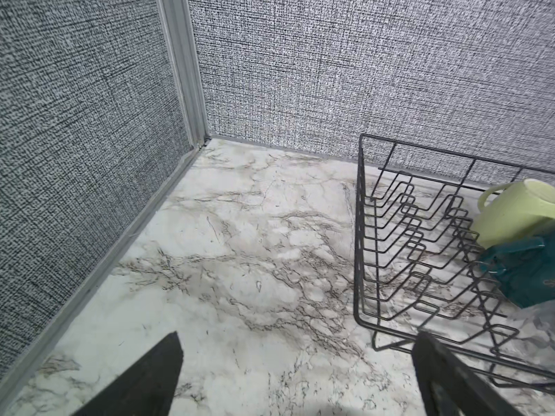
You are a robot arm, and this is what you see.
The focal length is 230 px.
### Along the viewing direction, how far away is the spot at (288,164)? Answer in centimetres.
Approx. 54.1 cm

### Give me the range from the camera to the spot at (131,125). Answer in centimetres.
Approx. 44.0 cm

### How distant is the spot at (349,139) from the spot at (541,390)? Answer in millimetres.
Approx. 515 mm

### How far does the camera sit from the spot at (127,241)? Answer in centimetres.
Approx. 38.7 cm

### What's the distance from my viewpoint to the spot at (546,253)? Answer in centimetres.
Approx. 25.9 cm

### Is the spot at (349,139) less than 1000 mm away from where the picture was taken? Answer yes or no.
Yes

